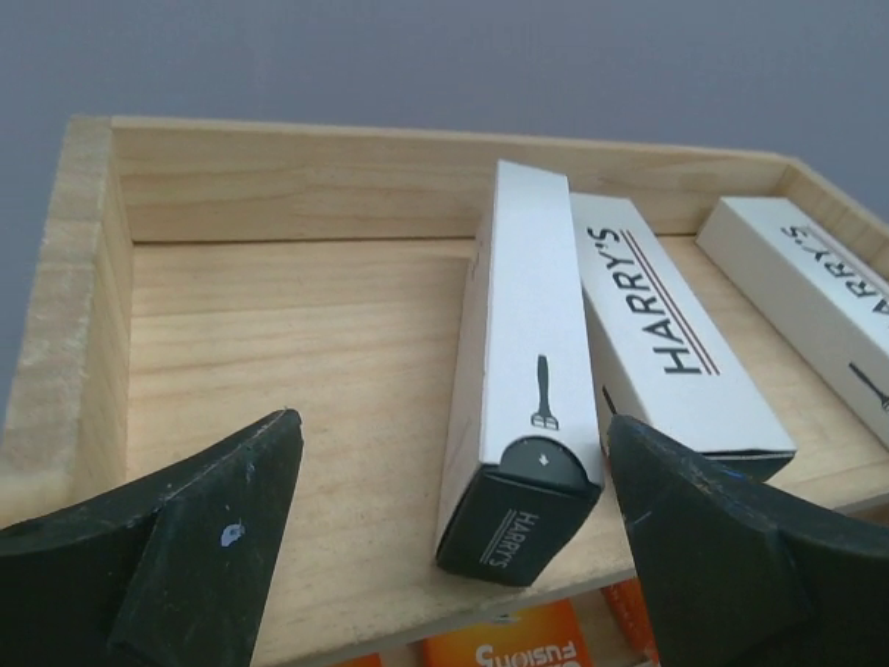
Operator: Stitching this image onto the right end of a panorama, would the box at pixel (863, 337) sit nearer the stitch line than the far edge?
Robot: no
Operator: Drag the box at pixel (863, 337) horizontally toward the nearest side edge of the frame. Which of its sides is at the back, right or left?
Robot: left
